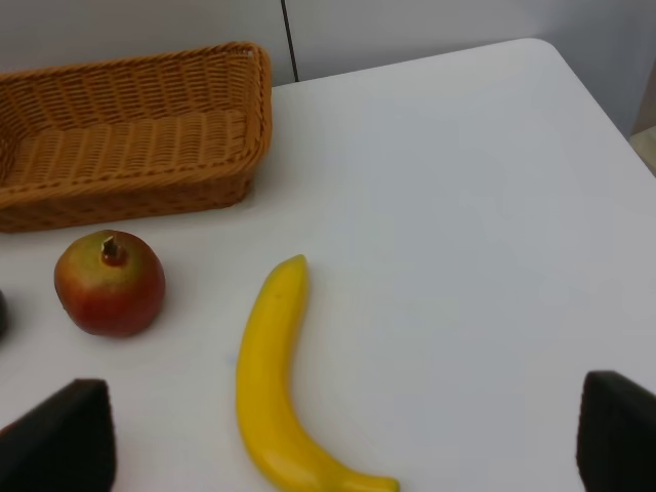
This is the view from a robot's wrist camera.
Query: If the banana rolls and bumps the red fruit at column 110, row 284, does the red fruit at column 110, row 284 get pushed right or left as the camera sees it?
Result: Left.
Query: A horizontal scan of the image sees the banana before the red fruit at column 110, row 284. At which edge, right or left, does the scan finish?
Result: Left.
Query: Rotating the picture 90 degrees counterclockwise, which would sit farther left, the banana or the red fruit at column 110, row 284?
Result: The red fruit.
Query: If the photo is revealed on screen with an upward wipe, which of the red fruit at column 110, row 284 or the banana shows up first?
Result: The banana.
